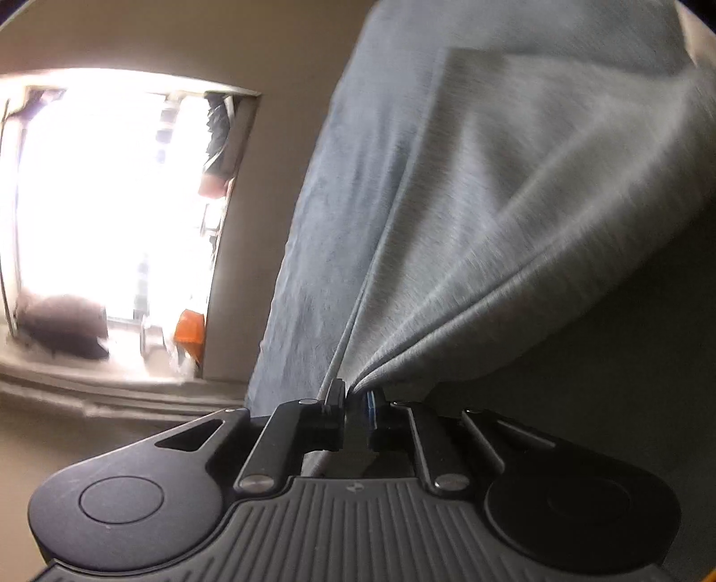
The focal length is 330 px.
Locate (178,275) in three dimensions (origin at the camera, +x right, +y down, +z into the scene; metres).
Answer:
(-1.168, -0.215, 1.918)

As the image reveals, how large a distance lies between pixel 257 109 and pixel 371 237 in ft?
3.405

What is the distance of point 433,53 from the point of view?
0.785ft

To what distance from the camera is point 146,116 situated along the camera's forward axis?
137.3 centimetres

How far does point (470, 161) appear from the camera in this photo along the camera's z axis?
164mm

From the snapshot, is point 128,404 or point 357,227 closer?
point 357,227

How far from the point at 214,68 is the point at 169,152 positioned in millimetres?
857

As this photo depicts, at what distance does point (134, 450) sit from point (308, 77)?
1.252 meters

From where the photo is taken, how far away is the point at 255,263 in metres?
1.345

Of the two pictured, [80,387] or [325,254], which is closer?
[325,254]

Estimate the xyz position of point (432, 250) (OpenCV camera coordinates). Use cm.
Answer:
(4.7, -3.7, 21.0)

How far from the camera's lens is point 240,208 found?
1207 mm

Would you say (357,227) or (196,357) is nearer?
(357,227)

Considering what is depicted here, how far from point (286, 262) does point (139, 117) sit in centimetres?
168.6

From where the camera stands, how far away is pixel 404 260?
0.784 feet

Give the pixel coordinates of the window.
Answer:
[112,202]

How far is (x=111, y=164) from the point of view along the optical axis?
56.19 inches

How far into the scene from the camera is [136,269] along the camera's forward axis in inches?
71.42
